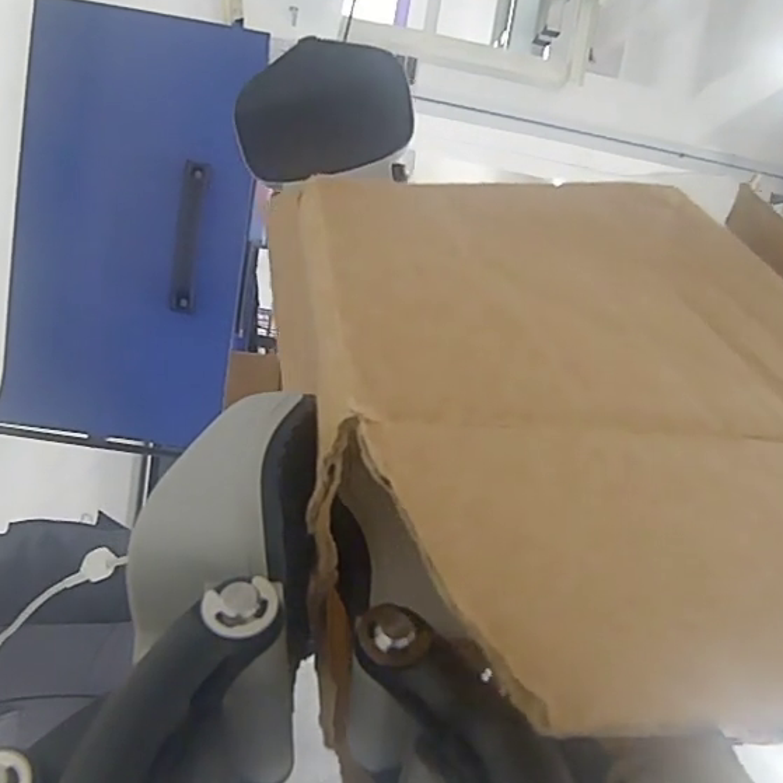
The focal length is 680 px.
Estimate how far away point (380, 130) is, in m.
0.218
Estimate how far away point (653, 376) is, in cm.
11.4
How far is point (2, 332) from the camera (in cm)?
56.6
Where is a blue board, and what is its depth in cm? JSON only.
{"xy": [126, 98], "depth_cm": 60.6}
